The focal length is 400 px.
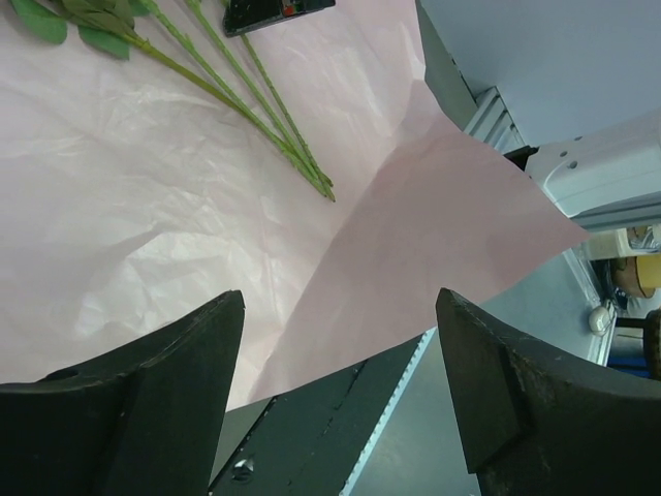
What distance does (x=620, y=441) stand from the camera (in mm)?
54

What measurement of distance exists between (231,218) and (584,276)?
73.7 cm

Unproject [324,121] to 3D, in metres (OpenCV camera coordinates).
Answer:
(-0.012, -0.135, 0.429)

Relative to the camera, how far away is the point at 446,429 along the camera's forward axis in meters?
0.490

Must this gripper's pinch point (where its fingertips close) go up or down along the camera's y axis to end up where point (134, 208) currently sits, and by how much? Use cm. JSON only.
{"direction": "up", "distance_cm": 4.9}

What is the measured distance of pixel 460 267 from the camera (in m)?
0.357

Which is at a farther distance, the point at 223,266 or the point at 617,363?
the point at 617,363

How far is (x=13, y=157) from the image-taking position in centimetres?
25.9

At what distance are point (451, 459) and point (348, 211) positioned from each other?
0.328 m

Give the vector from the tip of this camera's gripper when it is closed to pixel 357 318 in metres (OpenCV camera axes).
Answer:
(0.019, 0.044, 0.216)

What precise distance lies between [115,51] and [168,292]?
0.185 meters

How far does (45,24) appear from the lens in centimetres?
26.5

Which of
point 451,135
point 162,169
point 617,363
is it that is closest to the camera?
point 162,169

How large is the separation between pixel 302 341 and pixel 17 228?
0.225 meters

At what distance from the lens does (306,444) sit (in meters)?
0.365

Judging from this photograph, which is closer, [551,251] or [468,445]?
[468,445]

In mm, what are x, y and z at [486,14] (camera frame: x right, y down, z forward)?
(225, -347, 594)

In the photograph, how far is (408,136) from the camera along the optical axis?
50.3 cm

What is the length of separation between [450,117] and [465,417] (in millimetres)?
547

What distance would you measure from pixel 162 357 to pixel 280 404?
11.59 inches

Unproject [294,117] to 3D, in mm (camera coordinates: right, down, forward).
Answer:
(-41, -132, 405)

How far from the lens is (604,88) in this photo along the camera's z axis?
0.591m

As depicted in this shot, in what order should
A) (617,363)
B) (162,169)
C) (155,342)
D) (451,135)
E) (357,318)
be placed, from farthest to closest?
1. (617,363)
2. (451,135)
3. (357,318)
4. (162,169)
5. (155,342)

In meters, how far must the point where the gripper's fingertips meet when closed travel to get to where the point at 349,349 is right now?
0.213

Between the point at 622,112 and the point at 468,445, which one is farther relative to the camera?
the point at 622,112

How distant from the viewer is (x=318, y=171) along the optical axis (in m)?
0.412

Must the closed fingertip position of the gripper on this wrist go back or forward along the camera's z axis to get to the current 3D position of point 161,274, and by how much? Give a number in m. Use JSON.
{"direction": "forward", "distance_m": 0.155}
